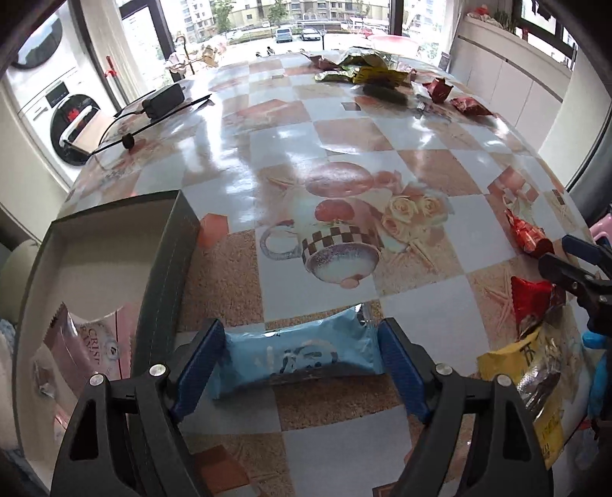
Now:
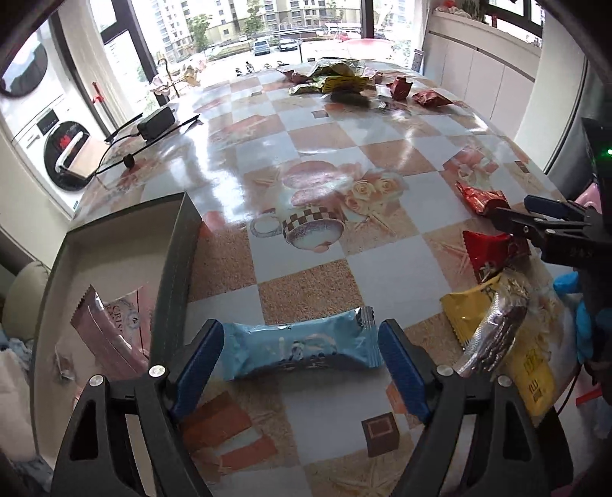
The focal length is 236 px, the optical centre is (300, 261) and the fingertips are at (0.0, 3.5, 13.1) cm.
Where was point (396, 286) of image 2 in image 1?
[434, 340]
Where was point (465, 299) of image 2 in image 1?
[503, 360]
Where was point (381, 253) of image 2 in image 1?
[421, 295]
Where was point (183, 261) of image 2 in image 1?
[173, 277]
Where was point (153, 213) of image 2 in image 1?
[143, 211]
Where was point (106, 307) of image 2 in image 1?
[81, 329]
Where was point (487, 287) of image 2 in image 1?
[525, 346]
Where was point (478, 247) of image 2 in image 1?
[523, 296]
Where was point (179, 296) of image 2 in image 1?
[167, 320]
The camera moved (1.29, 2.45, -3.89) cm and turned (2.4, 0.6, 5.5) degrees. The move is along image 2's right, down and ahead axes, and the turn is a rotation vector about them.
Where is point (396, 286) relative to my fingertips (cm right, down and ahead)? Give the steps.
Match in image 1: (434, 340)
Lens distortion: too large to triangulate
Depth by eye ≈ 14.9 cm
Right of the camera ≈ 6.5 cm
Down from the camera ≈ 1.7 cm
Offset = (right, down, depth) - fingertips = (6.5, 1.7, 14.9) - (0.0, 3.5, 13.1) = (6.5, -1.8, 1.8) cm
Between the fingers? no
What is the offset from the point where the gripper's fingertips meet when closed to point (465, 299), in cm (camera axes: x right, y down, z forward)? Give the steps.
Match in image 1: (503, 360)
Lens distortion: too large to triangulate
Depth by eye ≈ 12.7 cm
Right of the camera ≈ 11.0 cm
Down from the camera ≈ 2.5 cm
Offset = (right, down, depth) - fingertips = (11.0, 2.5, 12.7) - (0.0, 3.5, 13.1) = (11.0, -1.0, -0.4) cm
Between the fingers? no
